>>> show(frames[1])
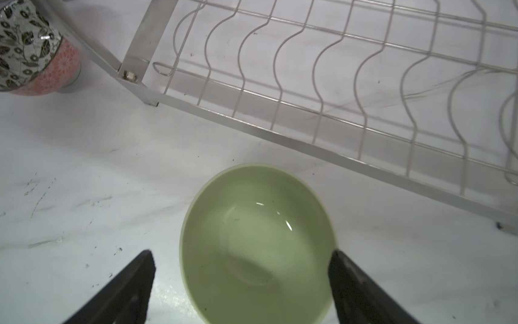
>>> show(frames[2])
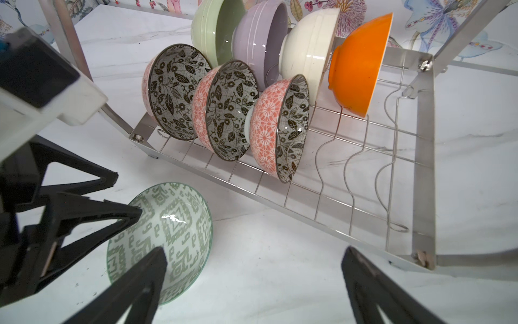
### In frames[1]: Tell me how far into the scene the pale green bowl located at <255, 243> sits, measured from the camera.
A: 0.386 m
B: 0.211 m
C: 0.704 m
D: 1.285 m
B

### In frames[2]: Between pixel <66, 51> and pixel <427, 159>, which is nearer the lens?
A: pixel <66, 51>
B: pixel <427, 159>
A

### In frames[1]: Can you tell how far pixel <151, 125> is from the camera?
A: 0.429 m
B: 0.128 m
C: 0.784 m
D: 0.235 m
D

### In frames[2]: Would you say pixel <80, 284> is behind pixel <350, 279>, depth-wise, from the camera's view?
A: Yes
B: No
A

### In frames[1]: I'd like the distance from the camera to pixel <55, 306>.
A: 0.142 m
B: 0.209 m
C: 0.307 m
B

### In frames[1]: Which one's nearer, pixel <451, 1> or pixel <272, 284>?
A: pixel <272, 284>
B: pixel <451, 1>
A

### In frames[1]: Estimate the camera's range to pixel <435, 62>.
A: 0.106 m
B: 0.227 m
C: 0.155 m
B

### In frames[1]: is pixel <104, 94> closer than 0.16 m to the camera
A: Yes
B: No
B

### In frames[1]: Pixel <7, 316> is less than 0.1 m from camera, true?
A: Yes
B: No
B

